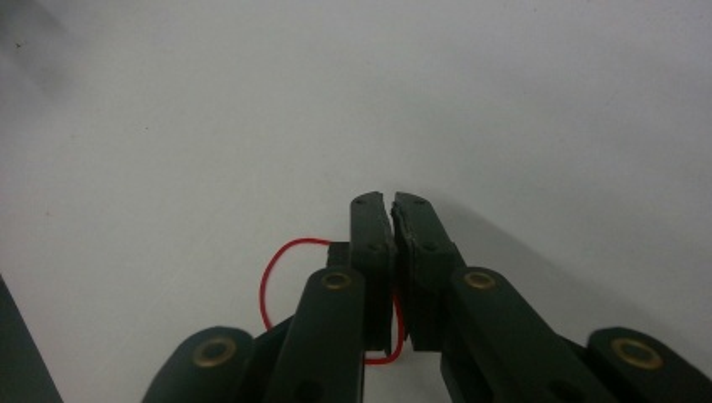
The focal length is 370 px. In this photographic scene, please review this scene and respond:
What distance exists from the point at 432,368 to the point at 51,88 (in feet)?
0.864

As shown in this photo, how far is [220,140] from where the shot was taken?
0.160 m

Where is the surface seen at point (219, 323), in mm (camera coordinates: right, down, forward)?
(-50, 45, 134)

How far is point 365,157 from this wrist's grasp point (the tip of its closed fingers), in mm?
32

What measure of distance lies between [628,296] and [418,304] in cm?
6.2

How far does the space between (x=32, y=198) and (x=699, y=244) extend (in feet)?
0.919

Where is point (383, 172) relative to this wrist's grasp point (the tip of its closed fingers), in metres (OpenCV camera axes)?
(0.001, -0.017, 0.017)

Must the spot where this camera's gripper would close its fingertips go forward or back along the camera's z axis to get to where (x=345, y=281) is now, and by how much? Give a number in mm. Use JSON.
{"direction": "back", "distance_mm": 42}

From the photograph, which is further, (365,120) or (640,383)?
(365,120)

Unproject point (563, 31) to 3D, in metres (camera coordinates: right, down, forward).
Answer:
(0.070, -0.057, 0.122)

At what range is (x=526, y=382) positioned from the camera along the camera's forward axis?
4.6cm

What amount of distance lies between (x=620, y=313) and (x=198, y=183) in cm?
15.5

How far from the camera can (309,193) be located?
137 millimetres

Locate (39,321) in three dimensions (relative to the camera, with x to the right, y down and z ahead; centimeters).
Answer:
(-14.4, 5.5, 16.5)

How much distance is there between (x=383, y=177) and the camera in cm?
12.9

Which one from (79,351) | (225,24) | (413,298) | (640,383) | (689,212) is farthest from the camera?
(225,24)

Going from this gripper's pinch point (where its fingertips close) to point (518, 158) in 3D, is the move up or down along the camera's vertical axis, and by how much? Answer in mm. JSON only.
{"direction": "up", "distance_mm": 20}

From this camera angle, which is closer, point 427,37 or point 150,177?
point 427,37

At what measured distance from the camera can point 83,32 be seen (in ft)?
0.740

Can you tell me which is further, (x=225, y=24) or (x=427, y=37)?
(x=225, y=24)

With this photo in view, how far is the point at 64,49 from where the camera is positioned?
0.228 metres

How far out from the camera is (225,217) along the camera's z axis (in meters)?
0.147

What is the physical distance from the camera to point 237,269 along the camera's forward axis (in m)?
0.138

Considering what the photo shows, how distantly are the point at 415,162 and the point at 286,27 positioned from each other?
9.4cm

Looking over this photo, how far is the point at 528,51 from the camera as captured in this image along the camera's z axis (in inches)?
4.90

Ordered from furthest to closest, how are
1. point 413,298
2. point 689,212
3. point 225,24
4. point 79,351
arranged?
point 225,24 → point 79,351 → point 689,212 → point 413,298

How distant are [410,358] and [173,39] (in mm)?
194
